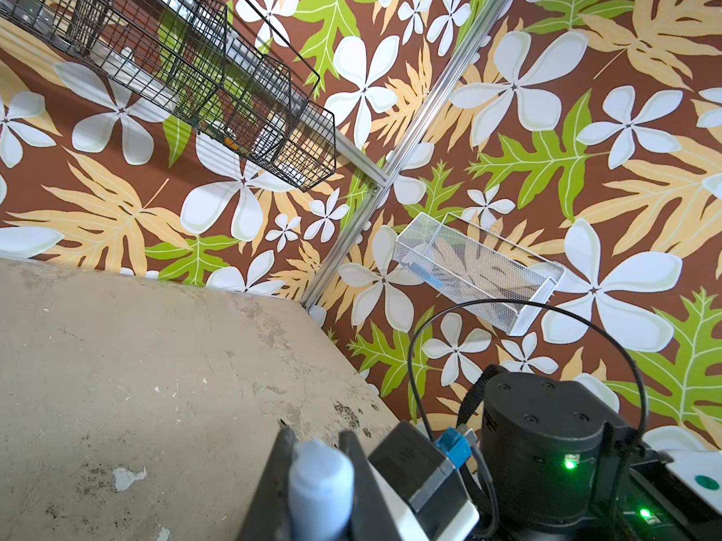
The distance from the camera to the spot at <496, 244> is 758 mm.
The vector from the spot at <111, 237> to the spot at <121, 182> has a length of 92 mm.
The spot at <709, 139> lies at roughly 621 mm from the camera.
Compared with the spot at <176, 504>, the spot at <609, 206> is farther from the lens by 370 mm.
Looking through the camera, the spot at <111, 237> is about 503 mm away.
